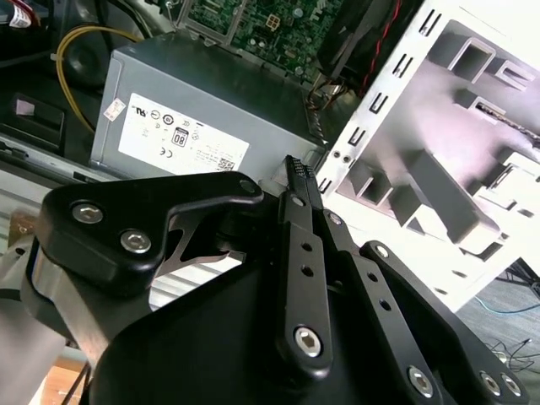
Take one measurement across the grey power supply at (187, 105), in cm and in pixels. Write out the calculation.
Real span: about 14.7 cm
Edge pixels: (102, 105), (303, 107)
Span in pixels = sqrt((303 - 102)^2 + (107 - 105)^2) = 201 px
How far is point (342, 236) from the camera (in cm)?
11.6
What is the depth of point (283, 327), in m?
0.064
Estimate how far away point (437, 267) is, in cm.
47.4
